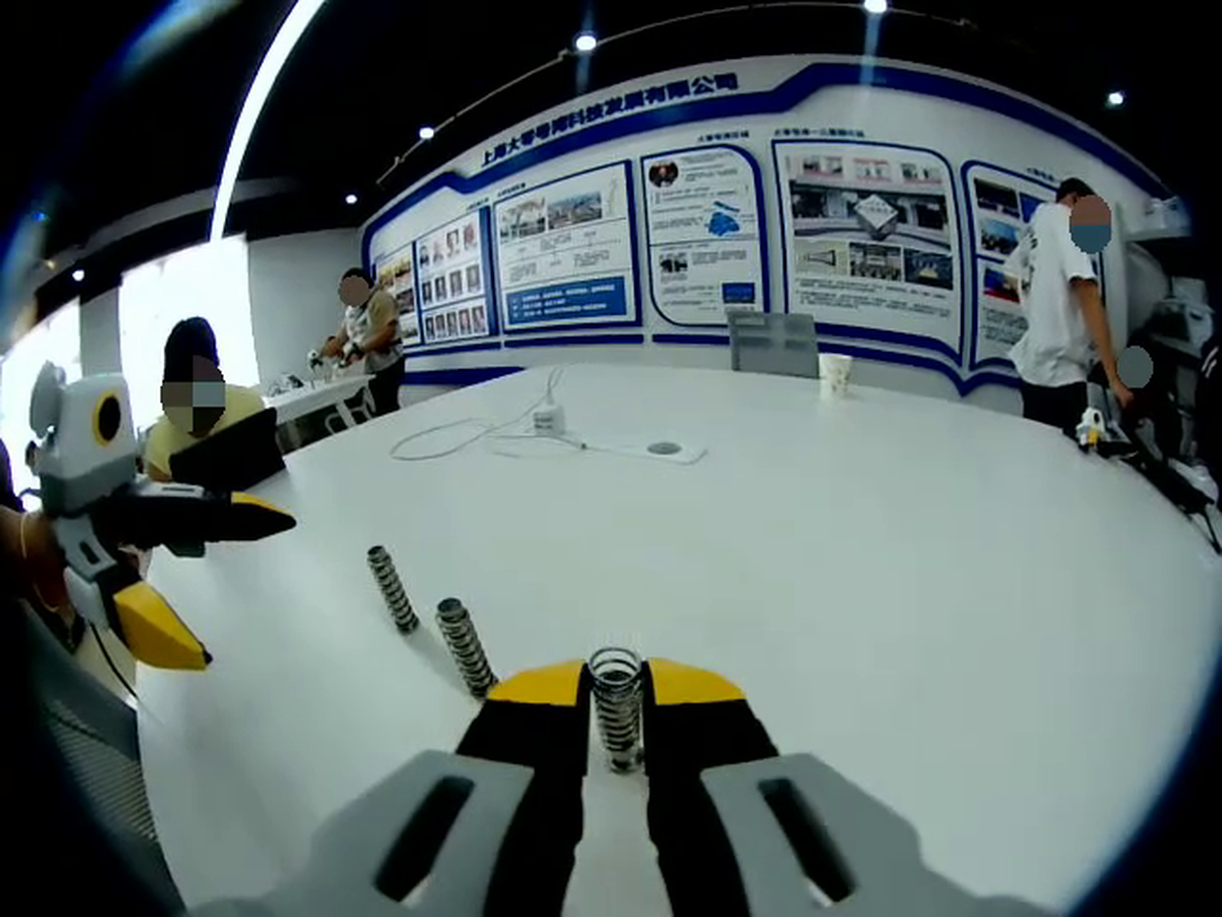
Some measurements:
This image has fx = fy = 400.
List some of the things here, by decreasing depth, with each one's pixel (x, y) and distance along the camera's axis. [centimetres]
gray mesh chair: [361, 407], 205.4 cm
gray mesh chair: [758, 342], 168.7 cm
white paper cup: [835, 371], 67.5 cm
white power adapter: [548, 421], 52.6 cm

